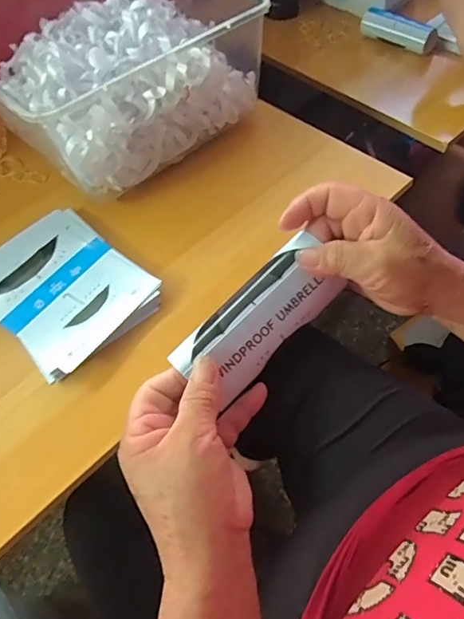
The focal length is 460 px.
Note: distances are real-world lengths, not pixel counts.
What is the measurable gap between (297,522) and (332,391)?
4.92 inches

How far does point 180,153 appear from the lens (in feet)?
1.904

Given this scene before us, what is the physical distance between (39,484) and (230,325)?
23.3 centimetres

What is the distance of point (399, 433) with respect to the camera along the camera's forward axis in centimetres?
44.2

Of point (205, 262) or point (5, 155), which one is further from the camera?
point (5, 155)

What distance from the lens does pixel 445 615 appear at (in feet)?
0.579

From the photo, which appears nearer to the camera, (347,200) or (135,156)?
(347,200)

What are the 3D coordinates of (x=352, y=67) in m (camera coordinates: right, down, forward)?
(0.220, -0.437, 0.812)

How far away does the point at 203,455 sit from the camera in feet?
0.793

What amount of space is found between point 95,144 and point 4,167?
204 millimetres

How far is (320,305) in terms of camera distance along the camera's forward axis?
29.8cm

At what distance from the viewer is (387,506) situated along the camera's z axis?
0.326 meters

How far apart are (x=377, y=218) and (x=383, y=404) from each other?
24.2 centimetres

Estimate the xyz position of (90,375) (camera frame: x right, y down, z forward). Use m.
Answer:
(-0.129, 0.061, 0.451)

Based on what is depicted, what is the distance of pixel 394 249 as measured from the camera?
0.264 metres

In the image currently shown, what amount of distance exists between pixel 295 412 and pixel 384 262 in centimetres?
23.5

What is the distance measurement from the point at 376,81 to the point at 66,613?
1.081 meters

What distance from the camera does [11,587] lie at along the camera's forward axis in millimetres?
899

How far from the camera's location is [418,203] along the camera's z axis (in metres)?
1.100

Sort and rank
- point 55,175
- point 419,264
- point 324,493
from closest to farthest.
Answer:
point 419,264
point 324,493
point 55,175

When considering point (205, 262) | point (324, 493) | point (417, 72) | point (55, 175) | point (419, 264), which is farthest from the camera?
point (417, 72)

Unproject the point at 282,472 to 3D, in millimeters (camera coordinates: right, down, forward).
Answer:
(50, 156, 444)

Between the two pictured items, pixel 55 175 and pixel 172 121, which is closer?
pixel 172 121
